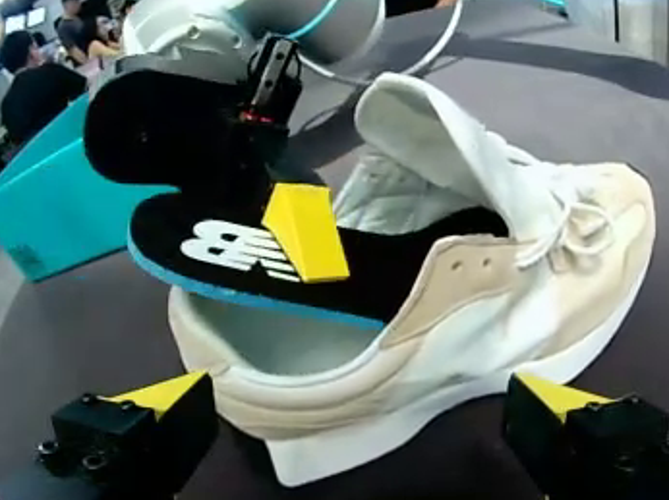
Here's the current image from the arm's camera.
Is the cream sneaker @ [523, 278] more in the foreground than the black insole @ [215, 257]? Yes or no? no
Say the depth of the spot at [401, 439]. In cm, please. 19.2
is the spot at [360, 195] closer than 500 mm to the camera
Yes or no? yes
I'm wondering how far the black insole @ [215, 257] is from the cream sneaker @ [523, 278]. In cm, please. 12.9
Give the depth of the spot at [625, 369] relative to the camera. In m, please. 0.181
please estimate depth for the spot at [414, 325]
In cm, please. 15.2
